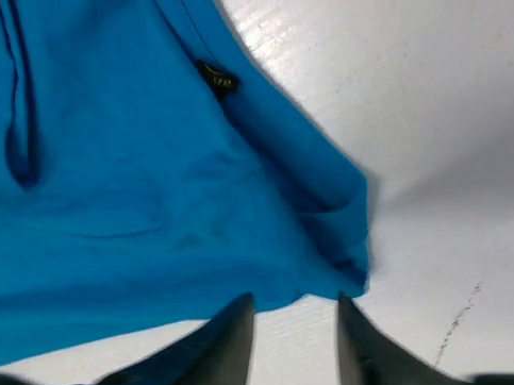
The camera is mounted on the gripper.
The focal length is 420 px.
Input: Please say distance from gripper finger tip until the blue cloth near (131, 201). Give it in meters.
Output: About 0.104 m straight-line.
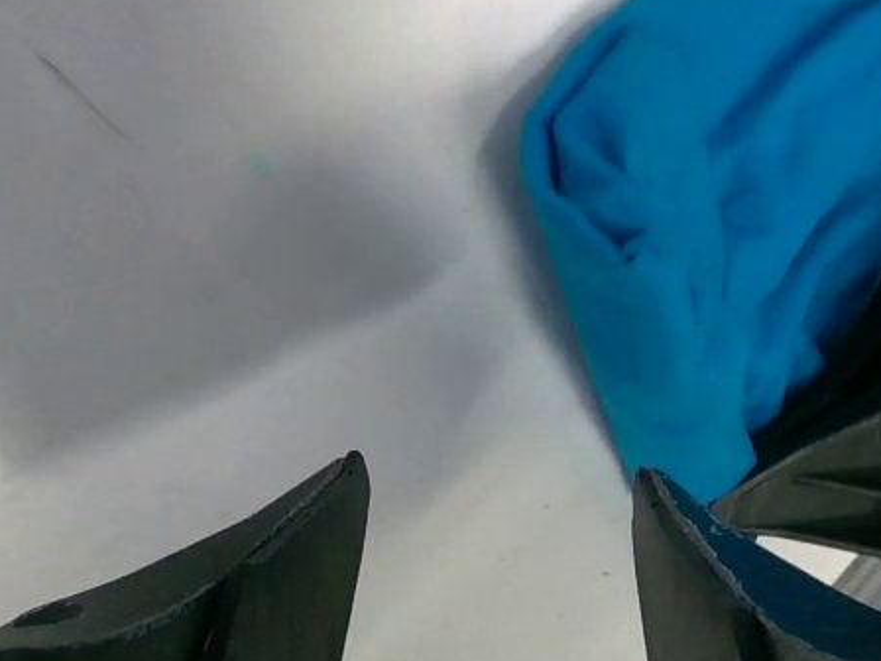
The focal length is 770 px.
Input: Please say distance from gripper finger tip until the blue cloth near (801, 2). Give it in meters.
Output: About 0.159 m straight-line.
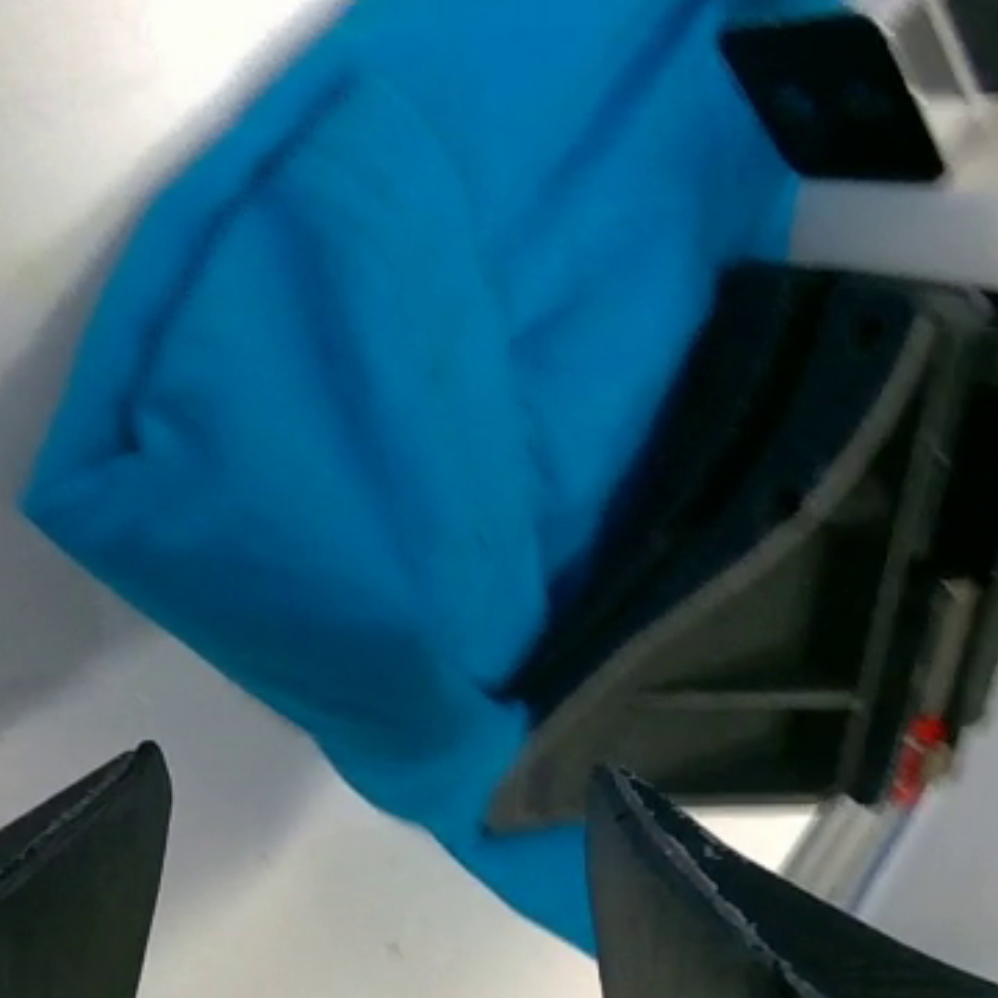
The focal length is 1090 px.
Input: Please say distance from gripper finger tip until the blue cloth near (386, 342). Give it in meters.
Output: About 0.066 m straight-line.
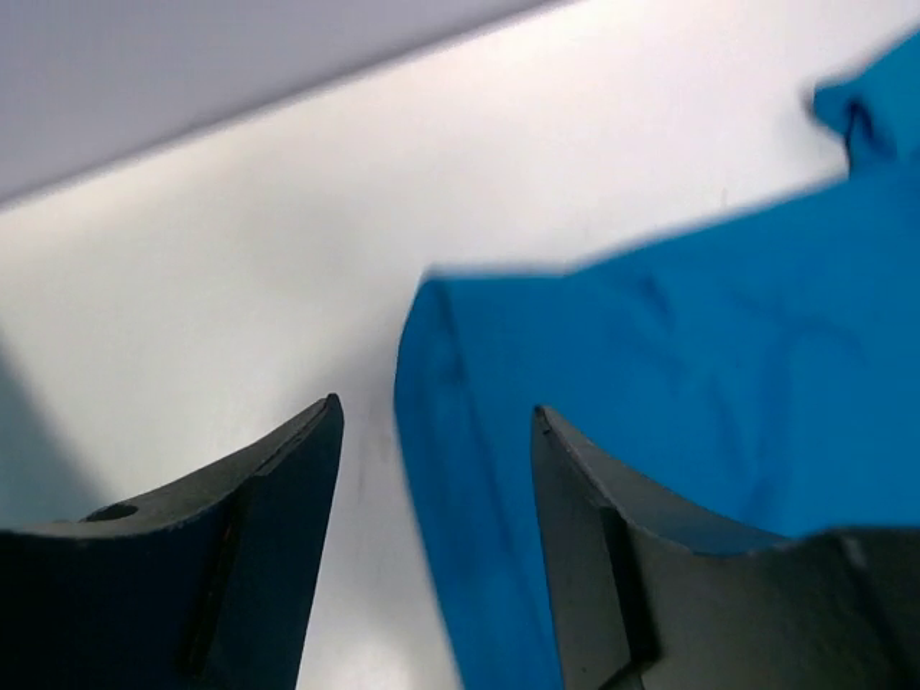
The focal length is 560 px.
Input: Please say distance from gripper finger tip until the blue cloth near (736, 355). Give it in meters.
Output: About 0.230 m straight-line.
